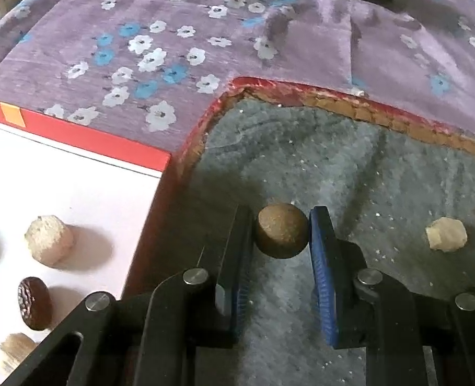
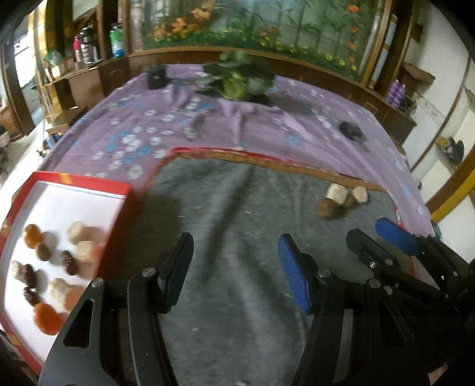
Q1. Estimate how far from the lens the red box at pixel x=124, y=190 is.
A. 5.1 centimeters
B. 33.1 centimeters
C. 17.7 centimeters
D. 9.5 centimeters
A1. C. 17.7 centimeters

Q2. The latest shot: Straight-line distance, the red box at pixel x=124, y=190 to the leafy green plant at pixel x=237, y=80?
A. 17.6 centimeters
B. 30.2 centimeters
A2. B. 30.2 centimeters

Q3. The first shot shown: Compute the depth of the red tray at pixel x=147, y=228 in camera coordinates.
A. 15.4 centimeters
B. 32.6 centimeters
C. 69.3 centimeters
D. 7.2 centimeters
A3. A. 15.4 centimeters

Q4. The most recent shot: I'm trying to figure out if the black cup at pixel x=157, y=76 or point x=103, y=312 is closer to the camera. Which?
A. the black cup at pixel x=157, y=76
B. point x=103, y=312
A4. B. point x=103, y=312

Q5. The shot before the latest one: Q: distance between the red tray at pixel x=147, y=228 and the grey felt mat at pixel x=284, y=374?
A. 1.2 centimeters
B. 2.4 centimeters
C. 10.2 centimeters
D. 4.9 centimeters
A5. C. 10.2 centimeters

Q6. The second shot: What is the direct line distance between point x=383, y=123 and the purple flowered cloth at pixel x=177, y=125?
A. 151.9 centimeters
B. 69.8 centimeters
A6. A. 151.9 centimeters

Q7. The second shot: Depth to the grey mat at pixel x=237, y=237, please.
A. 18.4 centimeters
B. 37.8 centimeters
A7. A. 18.4 centimeters

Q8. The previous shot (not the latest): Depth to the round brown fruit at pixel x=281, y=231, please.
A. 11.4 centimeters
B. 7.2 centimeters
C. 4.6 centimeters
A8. A. 11.4 centimeters

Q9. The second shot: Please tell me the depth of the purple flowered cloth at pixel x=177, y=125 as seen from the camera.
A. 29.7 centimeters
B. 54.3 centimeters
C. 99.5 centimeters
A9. A. 29.7 centimeters

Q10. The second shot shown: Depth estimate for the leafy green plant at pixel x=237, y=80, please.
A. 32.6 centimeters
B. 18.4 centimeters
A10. A. 32.6 centimeters

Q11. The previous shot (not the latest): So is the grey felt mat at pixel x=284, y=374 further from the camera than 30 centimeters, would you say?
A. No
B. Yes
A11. A. No

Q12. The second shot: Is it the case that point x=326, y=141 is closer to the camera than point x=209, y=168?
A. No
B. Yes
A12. A. No

